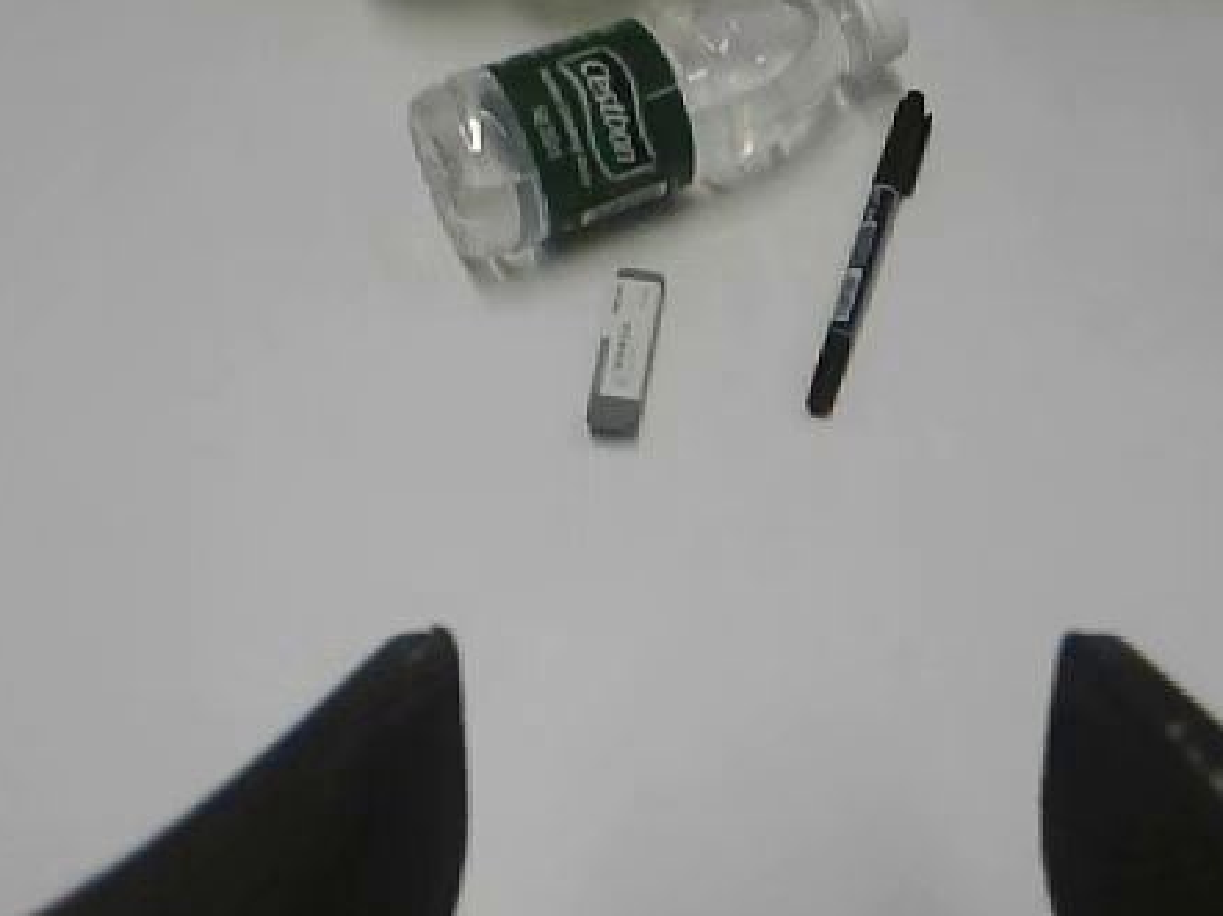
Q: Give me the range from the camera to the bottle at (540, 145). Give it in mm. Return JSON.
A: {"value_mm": 420}
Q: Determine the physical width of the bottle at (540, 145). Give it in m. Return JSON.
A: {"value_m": 0.054}
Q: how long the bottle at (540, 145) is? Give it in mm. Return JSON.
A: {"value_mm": 174}
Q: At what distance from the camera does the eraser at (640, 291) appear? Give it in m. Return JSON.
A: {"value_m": 0.439}
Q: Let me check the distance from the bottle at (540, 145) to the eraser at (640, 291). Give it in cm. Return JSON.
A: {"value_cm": 5.7}
